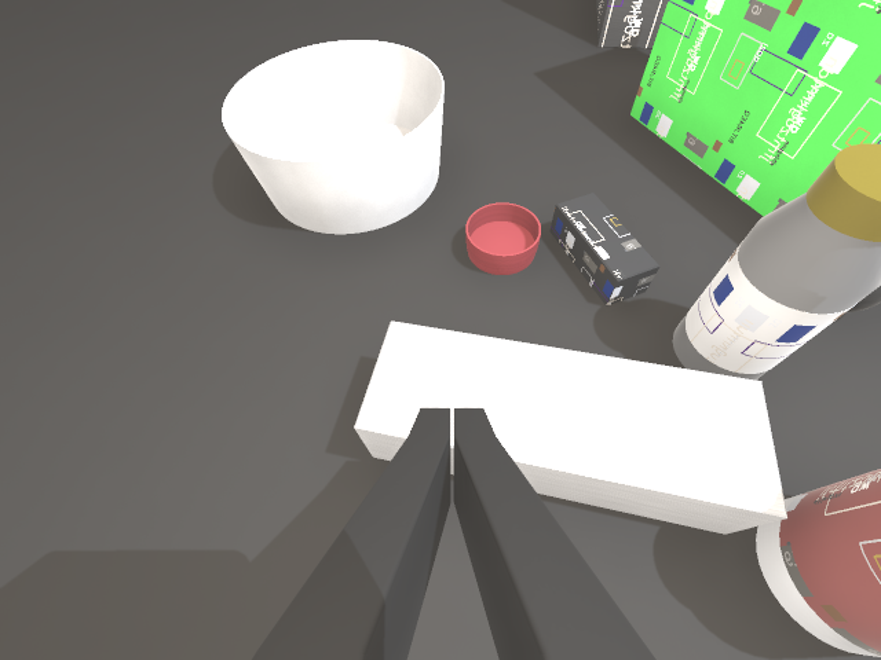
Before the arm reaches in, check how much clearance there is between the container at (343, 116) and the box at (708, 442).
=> 10 cm
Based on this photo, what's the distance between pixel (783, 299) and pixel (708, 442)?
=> 6 cm
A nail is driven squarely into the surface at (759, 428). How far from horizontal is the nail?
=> 90 deg
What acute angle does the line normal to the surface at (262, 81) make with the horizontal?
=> 6 deg
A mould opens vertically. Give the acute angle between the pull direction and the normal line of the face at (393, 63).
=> 84 deg
